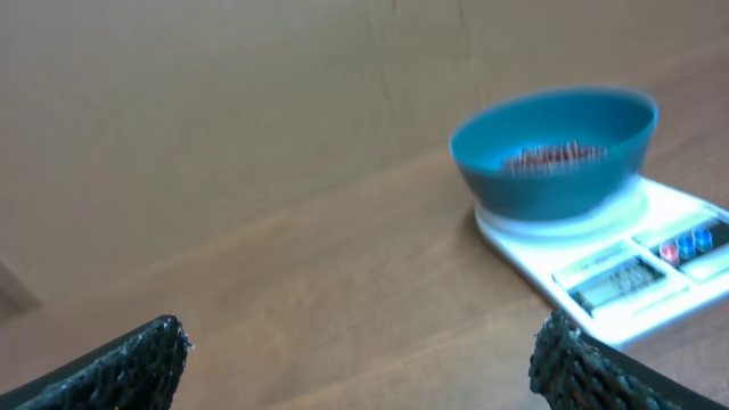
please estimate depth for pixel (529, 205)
11.8 inches

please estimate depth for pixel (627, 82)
23.3 inches

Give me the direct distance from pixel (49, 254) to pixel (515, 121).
27.8 inches

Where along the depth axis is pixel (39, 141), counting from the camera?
20.3 inches

